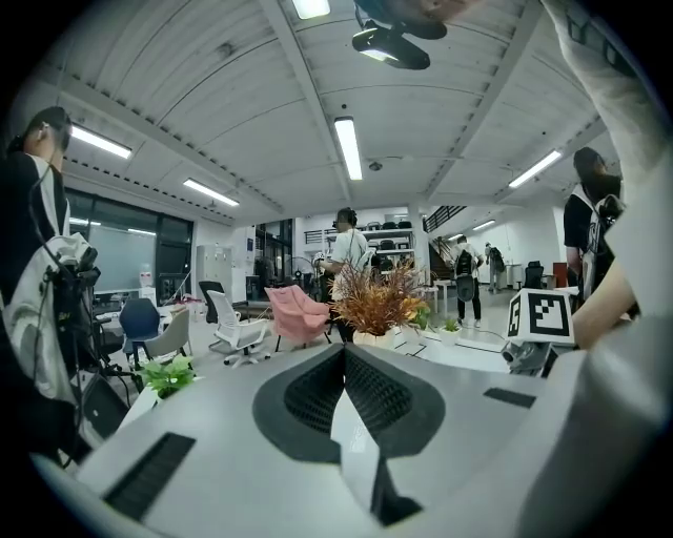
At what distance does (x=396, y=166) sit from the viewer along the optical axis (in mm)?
2394

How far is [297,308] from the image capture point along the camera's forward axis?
2.057 meters

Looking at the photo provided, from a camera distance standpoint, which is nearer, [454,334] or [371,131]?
[454,334]

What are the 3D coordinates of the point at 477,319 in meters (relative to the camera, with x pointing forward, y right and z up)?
(2.138, 2.375, -0.891)

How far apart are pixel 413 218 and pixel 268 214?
3663mm

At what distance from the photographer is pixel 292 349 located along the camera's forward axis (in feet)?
6.453

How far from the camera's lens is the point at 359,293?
34.4cm

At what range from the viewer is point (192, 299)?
2.846m

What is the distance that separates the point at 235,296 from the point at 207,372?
10.347 ft

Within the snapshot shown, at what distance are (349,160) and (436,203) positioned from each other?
2.620 meters

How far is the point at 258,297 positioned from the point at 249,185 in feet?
11.373

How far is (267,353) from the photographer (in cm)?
175.3

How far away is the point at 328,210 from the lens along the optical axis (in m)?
3.754

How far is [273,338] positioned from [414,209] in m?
3.854

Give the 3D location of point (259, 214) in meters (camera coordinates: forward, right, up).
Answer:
(3.982, -2.196, 1.468)

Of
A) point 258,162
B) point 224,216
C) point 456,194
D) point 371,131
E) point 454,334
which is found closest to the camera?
point 454,334

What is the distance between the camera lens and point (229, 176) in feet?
7.322

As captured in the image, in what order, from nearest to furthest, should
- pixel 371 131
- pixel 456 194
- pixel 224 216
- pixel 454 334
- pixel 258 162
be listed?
pixel 454 334 < pixel 371 131 < pixel 258 162 < pixel 456 194 < pixel 224 216

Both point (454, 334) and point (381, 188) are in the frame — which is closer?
point (454, 334)

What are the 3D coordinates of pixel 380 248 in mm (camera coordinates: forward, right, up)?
(3230, 853, 409)

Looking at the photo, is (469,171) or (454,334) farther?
(469,171)

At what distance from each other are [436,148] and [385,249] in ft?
6.703

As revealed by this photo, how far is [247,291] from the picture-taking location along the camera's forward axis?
457.2 cm
